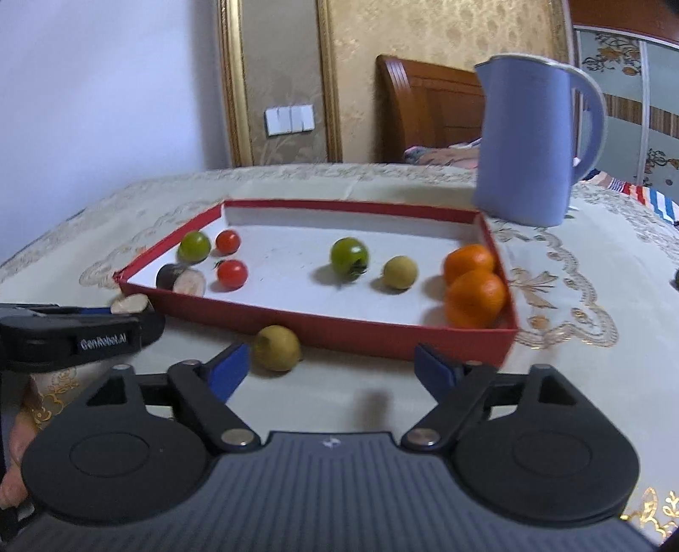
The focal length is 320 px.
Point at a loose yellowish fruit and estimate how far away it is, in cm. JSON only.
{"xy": [275, 348], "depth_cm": 18.0}
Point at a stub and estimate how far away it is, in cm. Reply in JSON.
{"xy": [130, 304], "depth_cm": 20.8}
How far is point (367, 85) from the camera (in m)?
1.123
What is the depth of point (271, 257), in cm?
32.3
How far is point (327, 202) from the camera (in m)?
0.356
